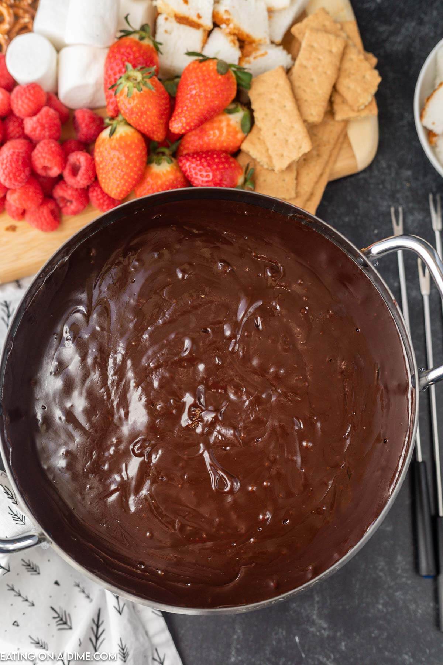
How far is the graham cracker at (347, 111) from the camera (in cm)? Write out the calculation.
Endpoints: (331, 105), (376, 105)
Actual size: about 3.0 cm
Size in the image = 376 - 331 = 45 px
Focal length: about 1130 px
Depth = focal length * actual size / size in the image = 1130 * 3.0 / 45 = 75.3 cm
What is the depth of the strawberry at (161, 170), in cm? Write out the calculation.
Endpoints: (151, 142), (151, 194)
Actual size: about 3.4 cm
Size in the image = 194 - 142 = 52 px
Depth = focal length * actual size / size in the image = 1130 * 3.4 / 52 = 73.9 cm
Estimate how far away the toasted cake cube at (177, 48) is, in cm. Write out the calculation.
Endpoints: (163, 14), (163, 78)
Actual size: about 4.3 cm
Size in the image = 78 - 14 = 64 px
Depth = focal length * actual size / size in the image = 1130 * 4.3 / 64 = 75.9 cm
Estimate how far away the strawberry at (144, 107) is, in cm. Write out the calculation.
Endpoints: (126, 65), (164, 139)
Actual size: about 5.4 cm
Size in the image = sqrt((164 - 126)^2 + (139 - 65)^2) = 83 px
Depth = focal length * actual size / size in the image = 1130 * 5.4 / 83 = 73.5 cm
